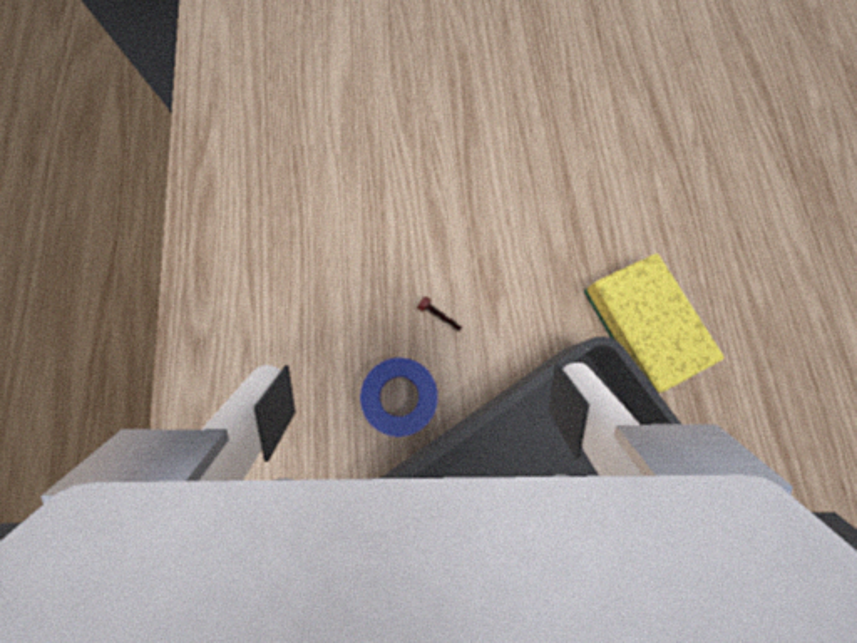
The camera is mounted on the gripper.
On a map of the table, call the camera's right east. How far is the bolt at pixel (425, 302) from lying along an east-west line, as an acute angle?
Approx. 35 deg
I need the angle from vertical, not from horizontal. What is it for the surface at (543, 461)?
Approx. 90 deg
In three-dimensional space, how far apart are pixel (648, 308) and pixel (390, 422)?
Approx. 236 millimeters
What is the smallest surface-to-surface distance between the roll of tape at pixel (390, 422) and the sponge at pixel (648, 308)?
Approx. 161 millimeters
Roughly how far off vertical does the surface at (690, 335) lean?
Approx. 90 deg
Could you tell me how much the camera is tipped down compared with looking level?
Approx. 77 deg
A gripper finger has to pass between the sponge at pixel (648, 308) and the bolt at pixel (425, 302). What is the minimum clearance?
Approx. 118 millimeters
